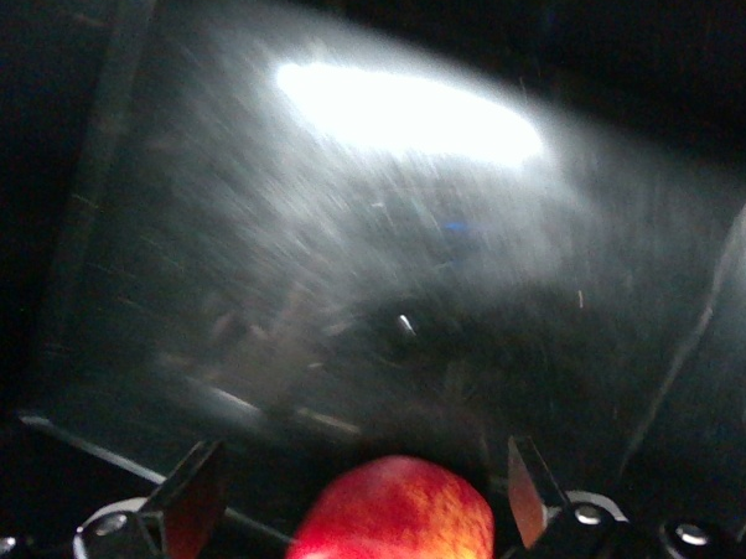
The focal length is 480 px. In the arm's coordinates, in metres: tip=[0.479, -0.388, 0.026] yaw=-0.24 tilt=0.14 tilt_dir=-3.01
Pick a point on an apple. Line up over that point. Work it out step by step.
Apple: pixel (398, 506)
Going straight down, the gripper lands at: (385, 408)
Offset right in the picture ≈ 0.010 m
Offset up in the picture ≈ -0.019 m
Picture right, in the arm's axes = (cos(yaw), sin(yaw)) = (cos(-0.24), sin(-0.24)) = (0.971, -0.238)
Picture up, in the arm's axes = (-sin(yaw), cos(yaw)) = (0.238, 0.971)
Move = offset right * picture right + offset up * picture up = 0.010 * (0.971, -0.238) + (-0.019) * (0.238, 0.971) = (0.005, -0.021) m
Goal = tip + move = (0.479, -0.388) + (0.005, -0.021) = (0.484, -0.409) m
Distance to move = sqrt(0.005^2 + (-0.021)^2) = 0.022 m
Lined up already (within 0.02 m)? 0.022 >= 0.02, so no
